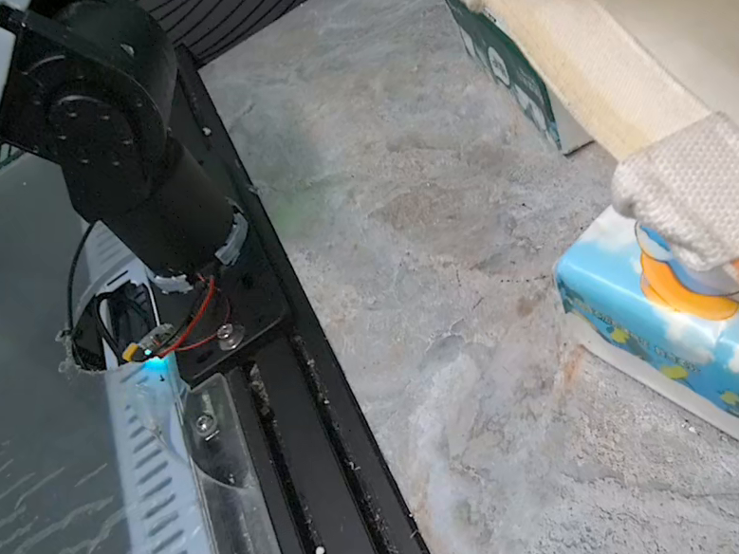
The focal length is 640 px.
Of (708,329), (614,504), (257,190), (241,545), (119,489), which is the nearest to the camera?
(708,329)

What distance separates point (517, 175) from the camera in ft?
1.256

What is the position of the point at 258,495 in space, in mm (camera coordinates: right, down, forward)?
(-52, 100, 312)

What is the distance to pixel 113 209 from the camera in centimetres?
36.7

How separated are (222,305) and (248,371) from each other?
0.042 meters

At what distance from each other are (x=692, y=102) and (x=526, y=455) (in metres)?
0.149

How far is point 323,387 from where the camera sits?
0.343 m

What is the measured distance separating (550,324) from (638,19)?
5.48 inches

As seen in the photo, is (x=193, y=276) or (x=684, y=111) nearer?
(x=684, y=111)

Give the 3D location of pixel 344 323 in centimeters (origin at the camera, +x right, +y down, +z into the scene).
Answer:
(-1.1, 2.6, 36.5)

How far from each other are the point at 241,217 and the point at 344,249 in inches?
2.88

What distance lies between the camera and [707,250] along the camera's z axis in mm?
157

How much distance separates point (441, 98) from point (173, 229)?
0.197 metres

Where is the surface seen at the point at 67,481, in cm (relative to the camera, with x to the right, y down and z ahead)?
(-16.3, 10.8, 37.4)

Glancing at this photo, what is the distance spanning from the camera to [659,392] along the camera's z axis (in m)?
0.253

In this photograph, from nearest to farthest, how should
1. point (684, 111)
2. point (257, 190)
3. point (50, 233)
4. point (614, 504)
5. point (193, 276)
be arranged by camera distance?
point (684, 111), point (614, 504), point (193, 276), point (257, 190), point (50, 233)

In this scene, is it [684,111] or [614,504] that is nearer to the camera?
[684,111]

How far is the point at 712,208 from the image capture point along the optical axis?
0.162m

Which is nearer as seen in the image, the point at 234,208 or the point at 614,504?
the point at 614,504

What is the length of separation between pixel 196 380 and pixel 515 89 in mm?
253

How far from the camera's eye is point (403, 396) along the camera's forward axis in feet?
1.038

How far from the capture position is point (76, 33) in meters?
0.325

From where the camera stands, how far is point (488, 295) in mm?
335
